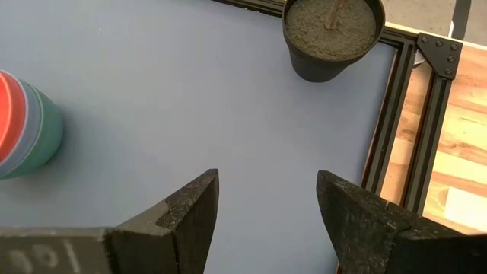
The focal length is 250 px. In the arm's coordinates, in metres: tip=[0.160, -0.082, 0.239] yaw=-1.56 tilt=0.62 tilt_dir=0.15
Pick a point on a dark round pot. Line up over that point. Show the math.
Dark round pot: pixel (332, 38)
Spot straight below the gripper: (271, 194)
Error right in the image ≈ 0.080 m
Error up in the image ≈ 0.185 m
Image right, in the arm's axes = (cos(yaw), sin(yaw)) = (cos(-1.56), sin(-1.56)) = (0.011, -1.000)
Image up, in the arm's axes = (-sin(yaw), cos(yaw)) = (1.000, 0.011)
Move = error right · image right + error up · image up = 0.080 · (0.011, -1.000) + 0.185 · (1.000, 0.011) = (0.186, -0.078) m
Goal = tip + move = (0.160, -0.082) + (0.186, -0.078) = (0.346, -0.160) m
Length of the move = √(0.186² + (-0.078)²) = 0.202 m
Lined up before moving (within 0.02 m)? 0.202 ≥ 0.02, so no
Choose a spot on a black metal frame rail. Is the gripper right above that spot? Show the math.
Black metal frame rail: pixel (396, 114)
Spot straight below the gripper: (271, 194)
Error right in the image ≈ 0.178 m
Error up in the image ≈ 0.109 m
Image right, in the arm's axes = (cos(yaw), sin(yaw)) = (cos(-1.56), sin(-1.56)) = (0.011, -1.000)
Image up, in the arm's axes = (-sin(yaw), cos(yaw)) = (1.000, 0.011)
Move = error right · image right + error up · image up = 0.178 · (0.011, -1.000) + 0.109 · (1.000, 0.011) = (0.111, -0.177) m
Goal = tip + move = (0.160, -0.082) + (0.111, -0.177) = (0.271, -0.259) m
Length of the move = √(0.111² + (-0.177)²) = 0.209 m
Lined up (within 0.02 m)? 0.209 ≥ 0.02, so no
